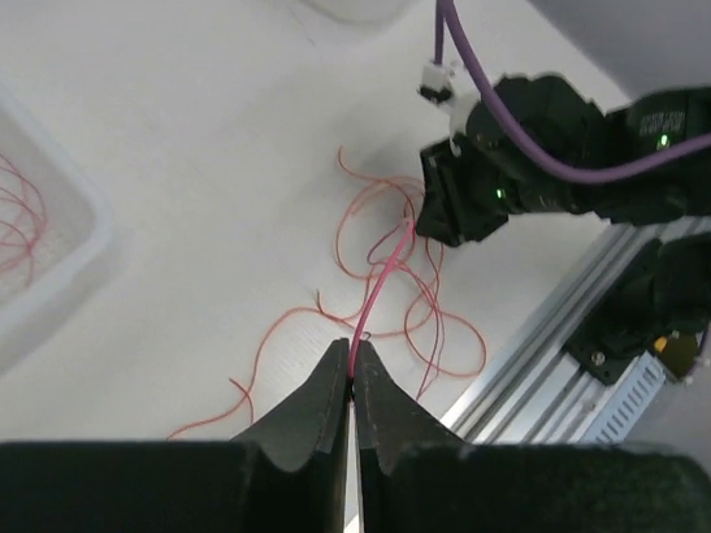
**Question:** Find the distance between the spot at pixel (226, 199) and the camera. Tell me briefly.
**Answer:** It's about 544 mm away.

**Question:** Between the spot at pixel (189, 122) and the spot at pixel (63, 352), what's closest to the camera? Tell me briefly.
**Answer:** That would be the spot at pixel (63, 352).

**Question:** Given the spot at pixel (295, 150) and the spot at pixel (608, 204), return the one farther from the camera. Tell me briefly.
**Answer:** The spot at pixel (295, 150), I'd say.

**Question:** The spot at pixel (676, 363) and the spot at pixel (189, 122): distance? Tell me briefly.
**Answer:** About 627 mm.

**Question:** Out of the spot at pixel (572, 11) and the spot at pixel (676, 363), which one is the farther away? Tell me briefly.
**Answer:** The spot at pixel (572, 11) is deeper.

